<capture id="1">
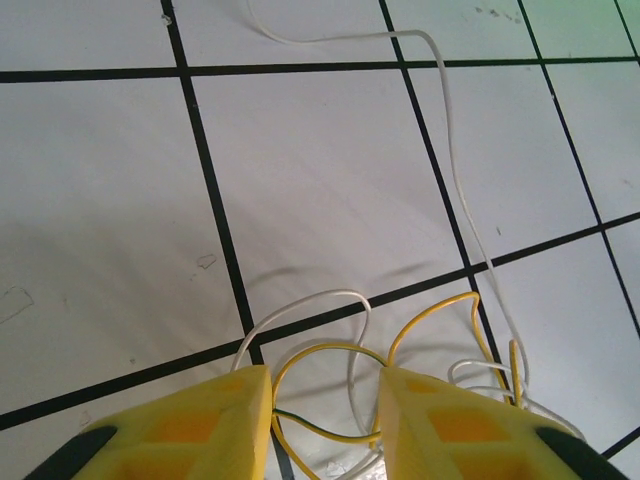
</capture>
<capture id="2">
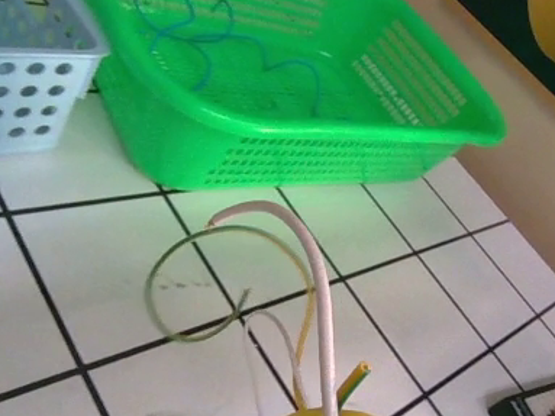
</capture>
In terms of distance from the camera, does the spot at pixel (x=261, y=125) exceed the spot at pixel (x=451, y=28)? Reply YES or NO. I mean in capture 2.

NO

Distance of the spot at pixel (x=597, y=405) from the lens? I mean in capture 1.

It's 0.187m away.

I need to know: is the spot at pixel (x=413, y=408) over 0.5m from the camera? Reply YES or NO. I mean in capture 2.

NO

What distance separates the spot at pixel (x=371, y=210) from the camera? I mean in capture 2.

It's 0.497m away.

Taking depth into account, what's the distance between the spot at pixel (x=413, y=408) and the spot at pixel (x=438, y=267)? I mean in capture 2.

Around 0.155m.

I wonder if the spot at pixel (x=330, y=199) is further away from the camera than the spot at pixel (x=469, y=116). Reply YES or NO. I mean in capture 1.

NO

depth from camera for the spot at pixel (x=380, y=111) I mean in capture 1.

Estimated at 0.174m.

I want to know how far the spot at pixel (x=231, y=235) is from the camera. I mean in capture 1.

Its depth is about 0.138m.

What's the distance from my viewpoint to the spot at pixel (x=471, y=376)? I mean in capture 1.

Close to 0.164m.

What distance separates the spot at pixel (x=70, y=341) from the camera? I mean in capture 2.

About 0.288m.

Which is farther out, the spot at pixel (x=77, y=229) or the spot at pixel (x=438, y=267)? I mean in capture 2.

The spot at pixel (x=438, y=267) is further away.

